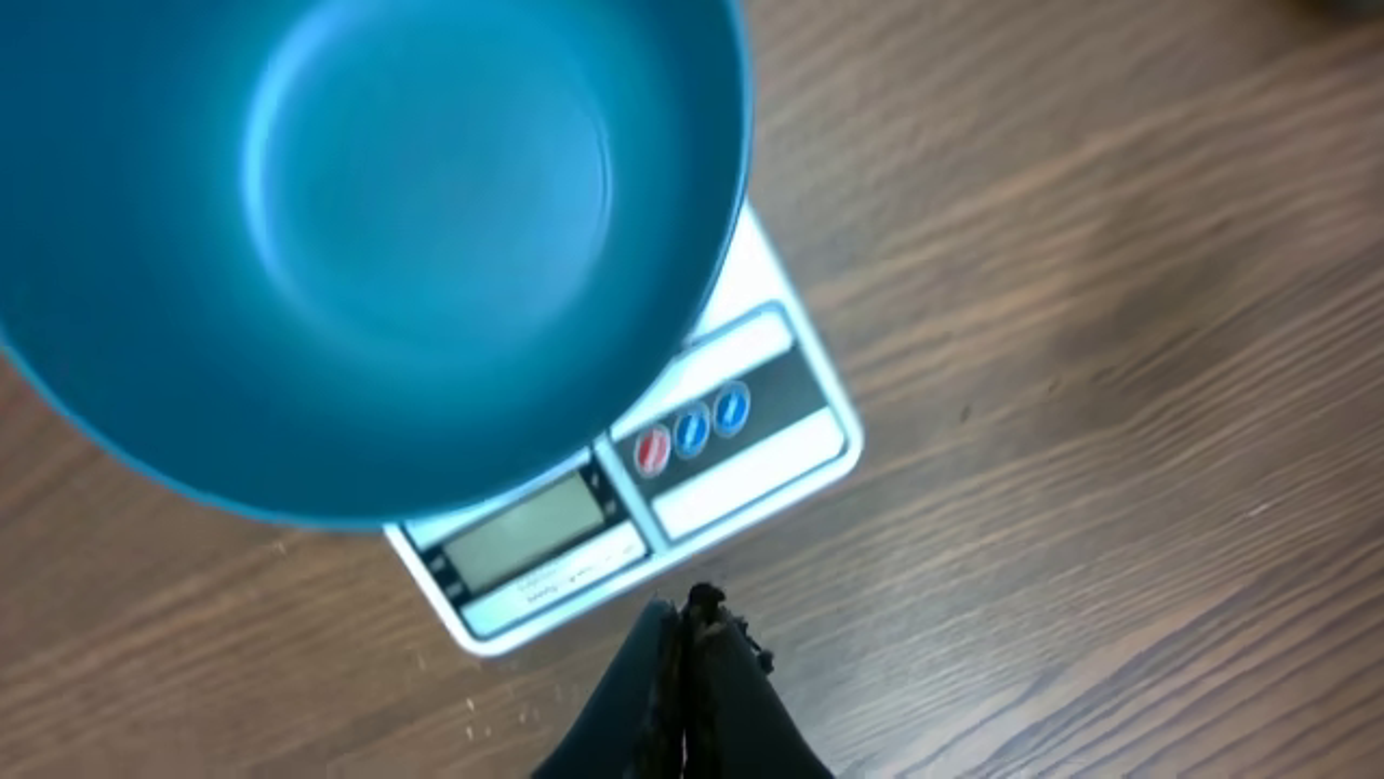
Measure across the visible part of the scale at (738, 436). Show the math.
Actual span ≈ 15.7 cm
Edge pixels: (458, 643), (811, 326)
Span in the image = √((811 − 458)² + (643 − 326)²) = 474 px
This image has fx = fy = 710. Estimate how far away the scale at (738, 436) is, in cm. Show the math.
Depth = focal length × actual span ÷ span in the image = 710 × 15.7 ÷ 474 = 23.5 cm
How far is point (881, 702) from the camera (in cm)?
25.0
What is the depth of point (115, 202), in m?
0.172
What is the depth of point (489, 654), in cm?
23.7
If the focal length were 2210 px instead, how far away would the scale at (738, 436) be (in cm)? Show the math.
Depth = focal length × actual span ÷ span in the image = 2210 × 15.7 ÷ 474 = 73.2 cm
